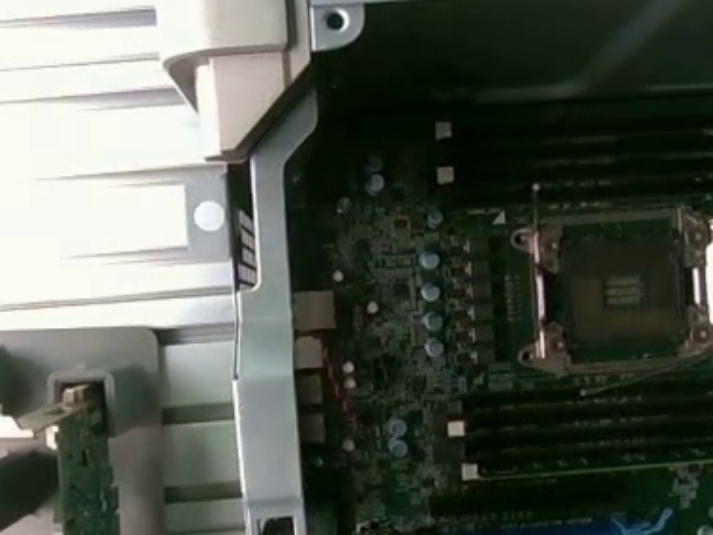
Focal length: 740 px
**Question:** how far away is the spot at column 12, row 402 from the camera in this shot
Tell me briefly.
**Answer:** Maybe 36.2 cm.

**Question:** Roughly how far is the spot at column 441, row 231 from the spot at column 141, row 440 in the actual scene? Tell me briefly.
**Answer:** Straight line: 18.0 cm.

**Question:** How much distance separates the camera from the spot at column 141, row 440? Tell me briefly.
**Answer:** The camera is 36.2 cm from the spot at column 141, row 440.

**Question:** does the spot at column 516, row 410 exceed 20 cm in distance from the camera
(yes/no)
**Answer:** yes

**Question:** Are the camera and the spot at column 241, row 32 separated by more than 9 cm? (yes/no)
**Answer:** yes

